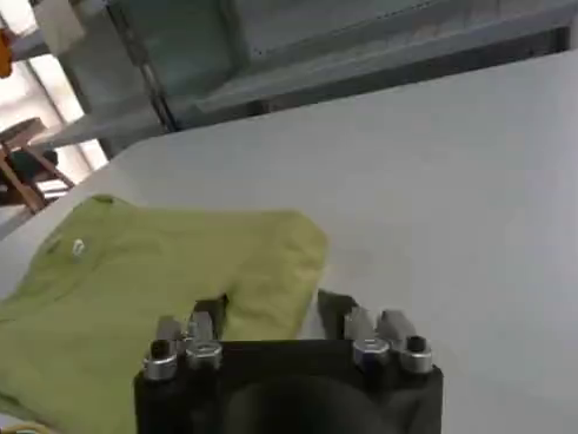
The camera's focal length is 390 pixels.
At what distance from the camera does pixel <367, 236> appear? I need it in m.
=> The camera is 0.267 m from pixel <367, 236>.
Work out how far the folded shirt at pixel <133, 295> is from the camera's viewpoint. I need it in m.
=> Roughly 0.271 m from the viewpoint.
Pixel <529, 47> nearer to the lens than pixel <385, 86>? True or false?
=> true
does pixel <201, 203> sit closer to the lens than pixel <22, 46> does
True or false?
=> true
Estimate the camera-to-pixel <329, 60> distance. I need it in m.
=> I'd estimate 1.015 m.
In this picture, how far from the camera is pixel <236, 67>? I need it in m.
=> 1.359 m from the camera.
